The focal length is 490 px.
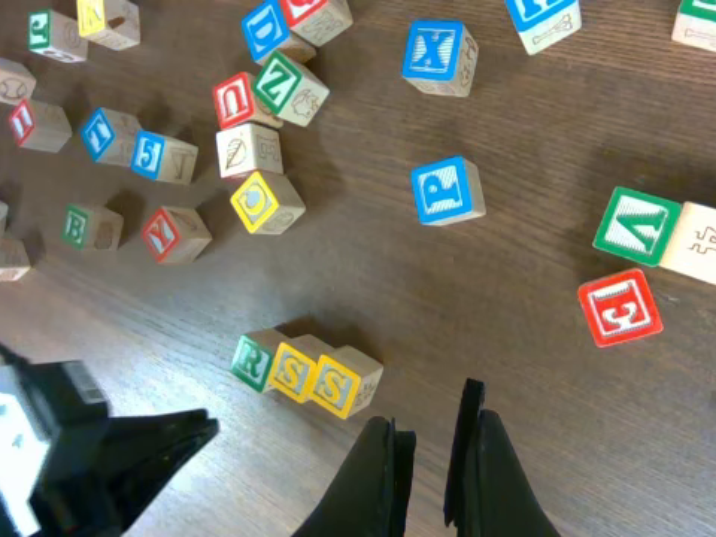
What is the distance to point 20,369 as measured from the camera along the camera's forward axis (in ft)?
0.771

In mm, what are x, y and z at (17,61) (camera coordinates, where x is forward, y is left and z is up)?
(488, 323, 197)

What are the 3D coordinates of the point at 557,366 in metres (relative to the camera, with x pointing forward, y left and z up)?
(0.258, -0.110, -0.054)

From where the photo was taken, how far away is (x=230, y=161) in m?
0.325

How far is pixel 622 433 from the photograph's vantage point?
24.3 cm

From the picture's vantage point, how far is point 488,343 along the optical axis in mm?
276

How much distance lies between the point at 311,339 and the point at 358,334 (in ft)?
0.107

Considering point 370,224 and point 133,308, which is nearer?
point 370,224

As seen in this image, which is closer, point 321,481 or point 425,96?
point 425,96

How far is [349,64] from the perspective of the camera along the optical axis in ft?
1.027

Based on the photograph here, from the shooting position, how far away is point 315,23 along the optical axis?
0.298m

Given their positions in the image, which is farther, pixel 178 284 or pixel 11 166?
pixel 11 166

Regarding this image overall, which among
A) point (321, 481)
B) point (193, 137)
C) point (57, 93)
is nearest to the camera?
point (321, 481)

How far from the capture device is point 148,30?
1.316 ft

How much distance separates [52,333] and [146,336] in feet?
0.427

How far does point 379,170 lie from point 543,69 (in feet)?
0.366

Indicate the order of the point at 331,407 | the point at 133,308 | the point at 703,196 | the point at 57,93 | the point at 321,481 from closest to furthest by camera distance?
the point at 703,196
the point at 331,407
the point at 321,481
the point at 133,308
the point at 57,93

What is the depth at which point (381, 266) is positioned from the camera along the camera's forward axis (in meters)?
0.308

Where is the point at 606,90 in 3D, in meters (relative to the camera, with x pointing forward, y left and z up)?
(0.240, -0.129, 0.093)

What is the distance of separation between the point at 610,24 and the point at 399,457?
0.834ft

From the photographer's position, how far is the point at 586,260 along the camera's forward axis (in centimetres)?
24.8

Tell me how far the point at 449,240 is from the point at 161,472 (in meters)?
0.224

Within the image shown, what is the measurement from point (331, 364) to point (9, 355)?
16.5 cm
